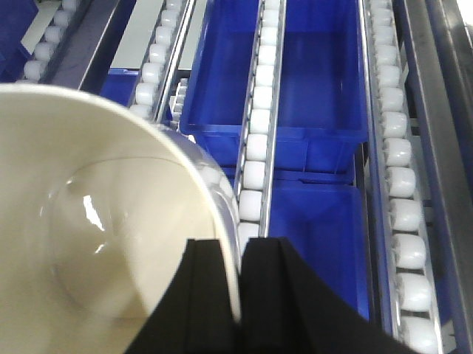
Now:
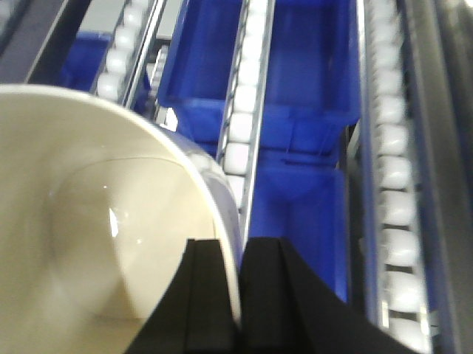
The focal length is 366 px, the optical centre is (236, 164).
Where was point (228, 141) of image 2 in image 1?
[246, 160]
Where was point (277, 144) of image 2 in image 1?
[294, 165]
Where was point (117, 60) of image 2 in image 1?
[145, 93]
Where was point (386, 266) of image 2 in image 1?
[397, 269]
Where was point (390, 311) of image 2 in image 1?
[404, 311]
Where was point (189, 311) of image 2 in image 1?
on the gripper
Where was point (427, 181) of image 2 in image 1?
[433, 189]
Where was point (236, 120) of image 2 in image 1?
[252, 140]
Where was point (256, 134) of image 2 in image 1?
[271, 152]
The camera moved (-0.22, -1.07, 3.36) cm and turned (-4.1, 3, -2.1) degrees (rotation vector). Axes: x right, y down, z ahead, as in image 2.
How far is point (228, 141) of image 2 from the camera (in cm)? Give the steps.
In image 1: (246, 160)
Lens distortion: small
With the camera's turn undone = (246, 160) rotated by (4.1, -3, 2.1) degrees = (227, 134)
Parallax in y = 134 - 141 = -7 px, too small to triangulate
Estimated depth ~ 36.2 cm
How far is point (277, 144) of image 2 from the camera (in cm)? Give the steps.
In image 1: (294, 165)
Lens distortion: small
With the camera's turn undone = (294, 165) rotated by (4.1, -3, 2.1) degrees = (275, 141)
Parallax in y = 141 - 144 = -3 px, too small to triangulate
Estimated depth ~ 72.4 cm
